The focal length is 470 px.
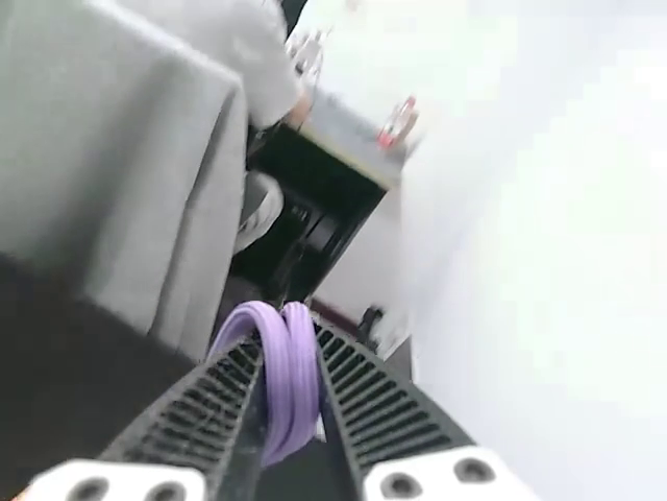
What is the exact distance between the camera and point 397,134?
1635 millimetres

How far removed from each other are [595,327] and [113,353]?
27.82 inches

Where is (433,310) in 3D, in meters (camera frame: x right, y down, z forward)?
(0.284, 0.174, 1.277)

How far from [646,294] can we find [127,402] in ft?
2.333

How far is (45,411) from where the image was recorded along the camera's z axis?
1.244 feet

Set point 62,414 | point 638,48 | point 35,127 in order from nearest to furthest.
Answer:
point 62,414, point 35,127, point 638,48

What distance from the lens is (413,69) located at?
1692 mm

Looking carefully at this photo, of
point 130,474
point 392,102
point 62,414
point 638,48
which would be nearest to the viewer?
point 130,474

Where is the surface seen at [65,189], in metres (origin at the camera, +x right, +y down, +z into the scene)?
(-0.344, -0.074, 0.621)

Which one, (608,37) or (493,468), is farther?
(608,37)

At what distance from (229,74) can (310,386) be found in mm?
563

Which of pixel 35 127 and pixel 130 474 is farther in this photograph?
pixel 35 127

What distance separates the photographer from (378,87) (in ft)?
5.708

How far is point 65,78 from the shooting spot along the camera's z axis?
561 millimetres

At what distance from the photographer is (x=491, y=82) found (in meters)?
1.534

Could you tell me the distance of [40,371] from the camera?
0.402m

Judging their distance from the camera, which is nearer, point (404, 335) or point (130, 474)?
point (130, 474)

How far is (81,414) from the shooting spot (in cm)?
39.1

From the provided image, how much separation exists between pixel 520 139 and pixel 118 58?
102.5cm

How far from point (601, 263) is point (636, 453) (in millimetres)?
320

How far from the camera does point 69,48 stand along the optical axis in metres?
0.548

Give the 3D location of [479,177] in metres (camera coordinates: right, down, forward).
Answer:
(0.436, -0.195, 1.358)

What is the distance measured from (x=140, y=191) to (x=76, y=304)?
8.01 inches
